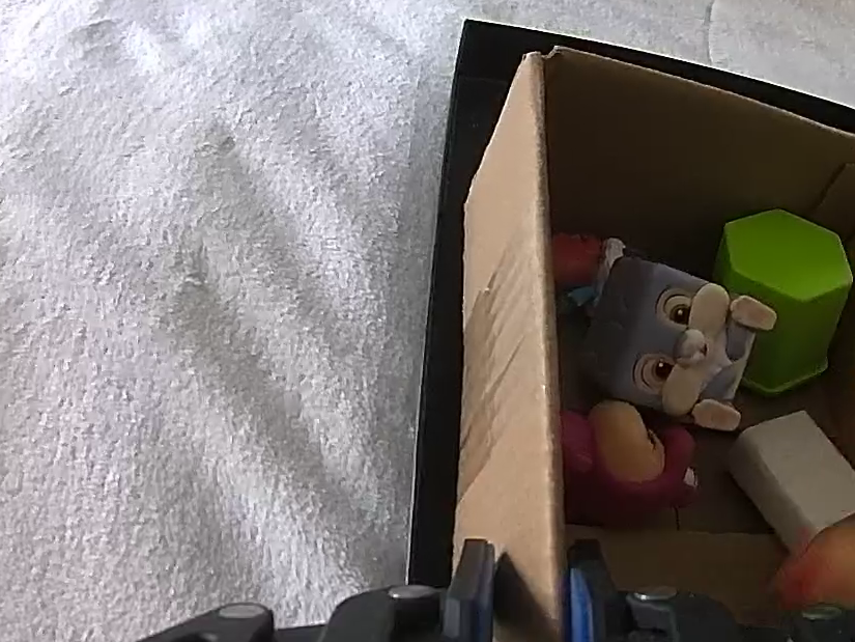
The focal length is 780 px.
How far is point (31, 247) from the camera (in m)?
0.26
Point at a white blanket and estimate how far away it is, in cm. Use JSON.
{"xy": [79, 137], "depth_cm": 30.1}
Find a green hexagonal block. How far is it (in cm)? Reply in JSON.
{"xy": [776, 258], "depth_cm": 25.9}
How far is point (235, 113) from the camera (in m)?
0.33
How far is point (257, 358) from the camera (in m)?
0.26
